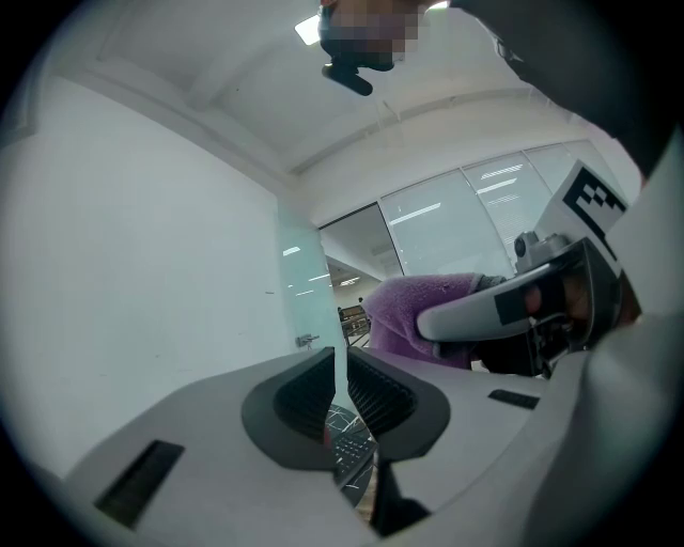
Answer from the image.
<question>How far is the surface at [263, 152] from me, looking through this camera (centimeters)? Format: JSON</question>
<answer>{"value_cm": 171.3}</answer>
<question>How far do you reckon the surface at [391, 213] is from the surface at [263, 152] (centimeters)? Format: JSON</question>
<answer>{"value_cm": 183.9}</answer>
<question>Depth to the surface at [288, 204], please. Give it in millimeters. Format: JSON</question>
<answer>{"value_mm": 1799}</answer>
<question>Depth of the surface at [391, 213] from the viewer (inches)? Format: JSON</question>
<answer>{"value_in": 70.0}</answer>
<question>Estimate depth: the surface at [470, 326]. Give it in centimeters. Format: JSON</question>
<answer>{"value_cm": 8.7}</answer>
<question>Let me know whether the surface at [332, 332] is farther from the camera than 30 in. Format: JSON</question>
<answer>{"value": true}</answer>
